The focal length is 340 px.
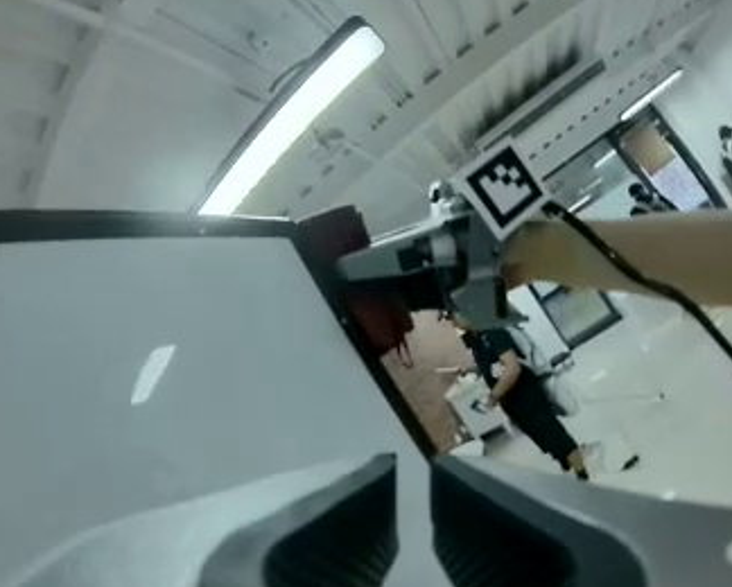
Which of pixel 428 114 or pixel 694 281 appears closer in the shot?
pixel 694 281

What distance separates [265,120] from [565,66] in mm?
2806

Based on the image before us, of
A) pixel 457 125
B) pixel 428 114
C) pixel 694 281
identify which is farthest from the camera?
pixel 457 125

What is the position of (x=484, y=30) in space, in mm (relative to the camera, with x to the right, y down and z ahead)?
(660, -1555, 1638)

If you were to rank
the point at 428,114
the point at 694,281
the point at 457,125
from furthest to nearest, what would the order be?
the point at 457,125 → the point at 428,114 → the point at 694,281

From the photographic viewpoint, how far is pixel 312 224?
11.91 inches

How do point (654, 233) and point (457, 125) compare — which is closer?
point (654, 233)

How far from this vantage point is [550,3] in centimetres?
149.1

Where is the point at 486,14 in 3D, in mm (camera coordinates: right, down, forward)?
(637, -1570, 1522)

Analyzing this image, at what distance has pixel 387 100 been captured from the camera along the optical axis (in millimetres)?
1859

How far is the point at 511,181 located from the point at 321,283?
0.183m

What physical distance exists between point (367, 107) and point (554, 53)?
5.654ft

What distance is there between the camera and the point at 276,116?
1136mm

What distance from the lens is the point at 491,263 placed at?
10.53 inches

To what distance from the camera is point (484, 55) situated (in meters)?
1.699

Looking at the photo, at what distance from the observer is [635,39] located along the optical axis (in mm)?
2373

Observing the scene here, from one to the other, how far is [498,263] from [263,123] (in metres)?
1.181

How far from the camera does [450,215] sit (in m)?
0.281

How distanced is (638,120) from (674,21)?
5.366 ft

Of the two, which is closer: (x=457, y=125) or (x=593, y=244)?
(x=593, y=244)

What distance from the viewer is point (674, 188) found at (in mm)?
3475

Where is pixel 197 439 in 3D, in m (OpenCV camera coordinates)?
(-0.090, 0.077, 0.167)

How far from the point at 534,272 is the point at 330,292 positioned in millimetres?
189
